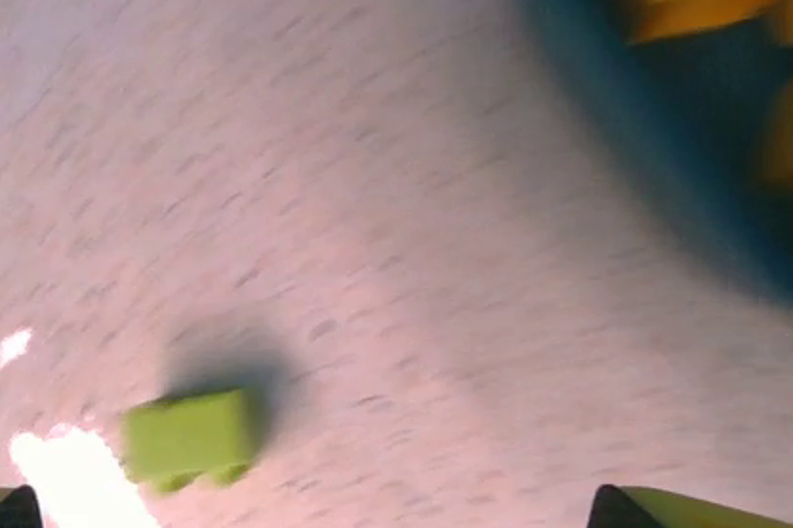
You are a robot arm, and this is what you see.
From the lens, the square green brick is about eight inches away.
